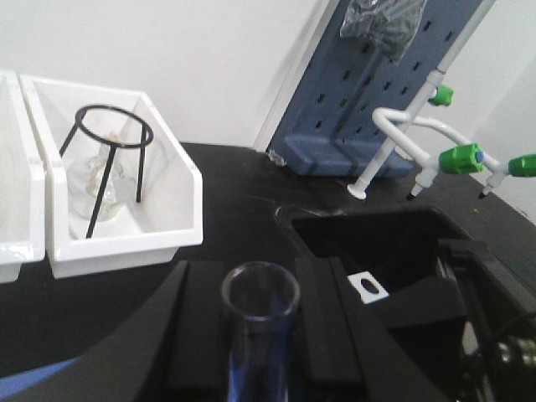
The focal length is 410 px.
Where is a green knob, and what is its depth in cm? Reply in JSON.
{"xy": [464, 159], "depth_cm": 57.9}
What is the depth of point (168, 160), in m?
0.50
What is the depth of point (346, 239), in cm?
82.2
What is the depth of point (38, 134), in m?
0.41
